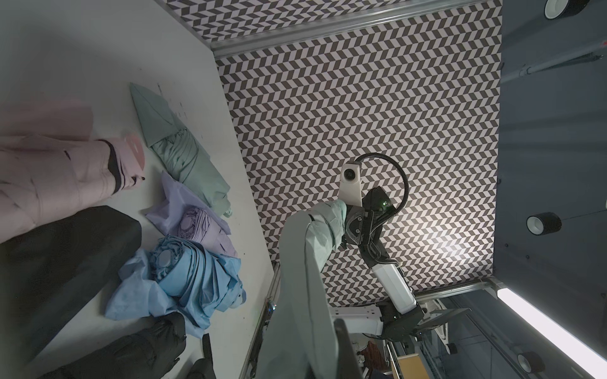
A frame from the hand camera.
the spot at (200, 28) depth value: 57 centimetres.
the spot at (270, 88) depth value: 70 centimetres.
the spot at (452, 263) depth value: 90 centimetres.
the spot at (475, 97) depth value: 74 centimetres.
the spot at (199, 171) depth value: 36 centimetres.
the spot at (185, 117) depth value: 44 centimetres.
